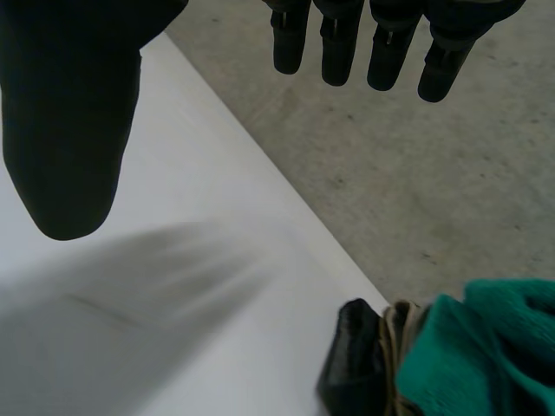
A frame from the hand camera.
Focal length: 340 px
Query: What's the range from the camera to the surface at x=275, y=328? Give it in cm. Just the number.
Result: 29.2
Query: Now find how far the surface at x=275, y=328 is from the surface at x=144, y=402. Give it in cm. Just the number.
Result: 14.1
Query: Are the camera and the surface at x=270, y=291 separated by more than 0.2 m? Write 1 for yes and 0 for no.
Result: 1
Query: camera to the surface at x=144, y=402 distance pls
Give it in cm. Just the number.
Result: 16.8
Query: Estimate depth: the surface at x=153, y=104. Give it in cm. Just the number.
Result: 41.9
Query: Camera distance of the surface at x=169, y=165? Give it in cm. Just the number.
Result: 34.7
